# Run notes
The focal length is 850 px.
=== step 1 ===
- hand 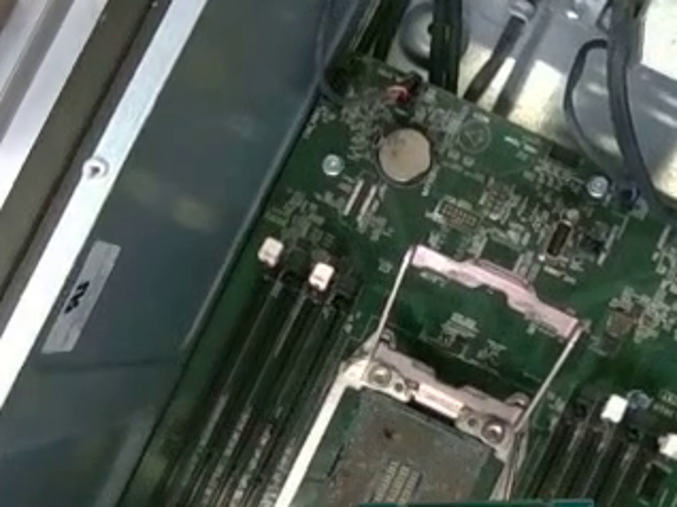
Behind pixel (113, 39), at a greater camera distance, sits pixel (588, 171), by 134 mm.
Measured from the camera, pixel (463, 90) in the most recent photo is 338 mm away.
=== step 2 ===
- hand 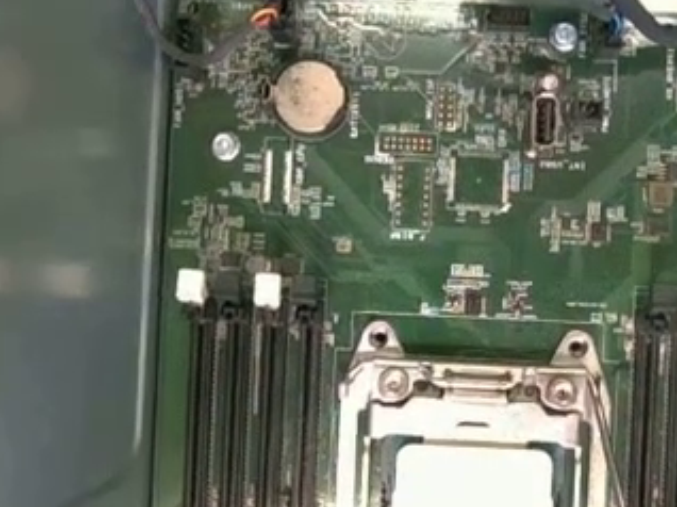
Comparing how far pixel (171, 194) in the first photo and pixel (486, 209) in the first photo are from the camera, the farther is pixel (486, 209) in the first photo.
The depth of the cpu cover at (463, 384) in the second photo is 229 mm.
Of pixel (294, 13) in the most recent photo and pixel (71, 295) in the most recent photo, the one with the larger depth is pixel (294, 13) in the most recent photo.
